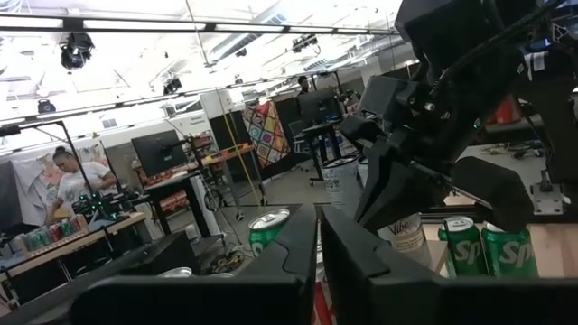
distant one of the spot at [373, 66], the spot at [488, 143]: The spot at [373, 66].
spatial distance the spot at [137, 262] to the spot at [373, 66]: 4.83 m.
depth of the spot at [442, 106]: 0.23 m.
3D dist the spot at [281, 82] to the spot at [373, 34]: 1.85 m.
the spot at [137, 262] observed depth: 2.08 m.
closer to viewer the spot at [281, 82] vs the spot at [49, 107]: The spot at [49, 107].
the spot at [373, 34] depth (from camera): 5.19 m.
